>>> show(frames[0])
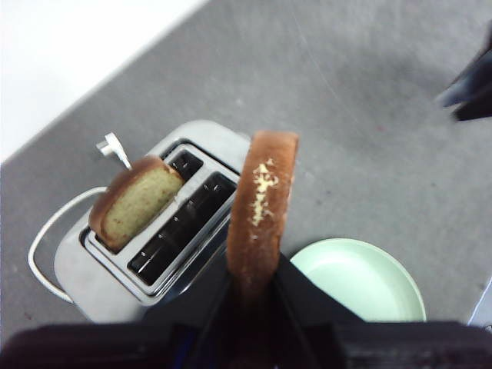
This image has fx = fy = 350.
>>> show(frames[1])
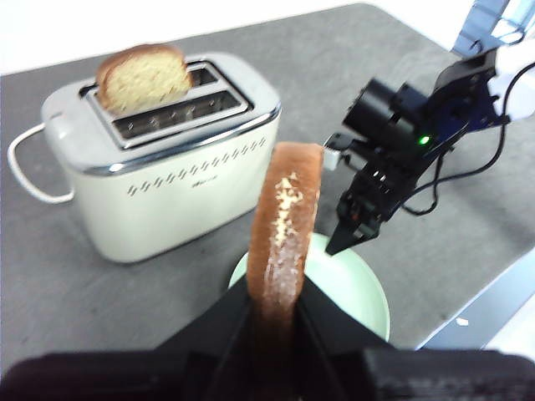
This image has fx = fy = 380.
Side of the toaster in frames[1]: left.
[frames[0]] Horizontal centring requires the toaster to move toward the right.
